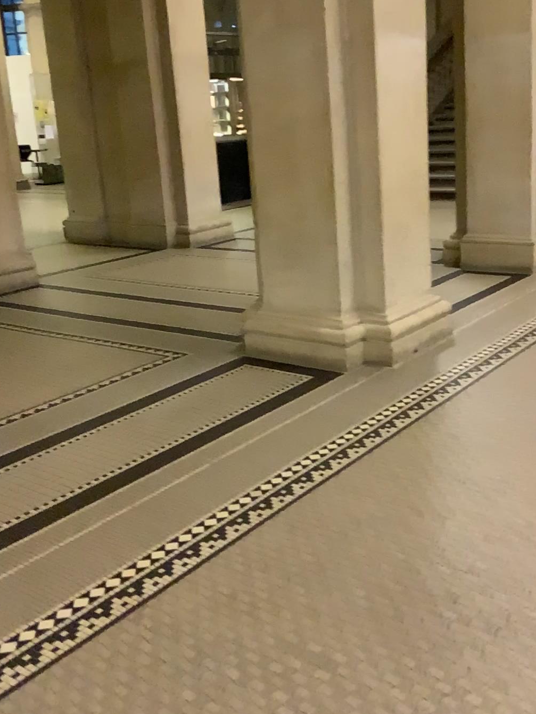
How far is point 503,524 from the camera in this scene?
281 cm

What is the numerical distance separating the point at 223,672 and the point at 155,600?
1.39 ft

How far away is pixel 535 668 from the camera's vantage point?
6.97 ft

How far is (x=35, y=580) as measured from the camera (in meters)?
2.73

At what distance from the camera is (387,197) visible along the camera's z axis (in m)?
4.47

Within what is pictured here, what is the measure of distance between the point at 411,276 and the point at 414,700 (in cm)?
312

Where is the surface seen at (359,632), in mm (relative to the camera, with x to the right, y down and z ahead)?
(247, 741, 2324)

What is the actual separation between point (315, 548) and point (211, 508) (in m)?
0.49

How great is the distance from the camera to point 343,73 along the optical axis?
13.9 feet

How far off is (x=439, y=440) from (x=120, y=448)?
137cm

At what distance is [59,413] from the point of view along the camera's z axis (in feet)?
13.8

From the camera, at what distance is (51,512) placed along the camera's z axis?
318 cm

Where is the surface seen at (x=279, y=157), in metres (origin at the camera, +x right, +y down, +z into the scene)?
(0.06, -1.08, 4.54)

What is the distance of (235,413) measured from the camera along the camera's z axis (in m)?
4.03

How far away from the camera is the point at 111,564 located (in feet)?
9.13

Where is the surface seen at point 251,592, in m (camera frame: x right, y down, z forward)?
(-0.05, 0.70, 2.56)

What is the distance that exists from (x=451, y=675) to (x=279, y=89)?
3198mm
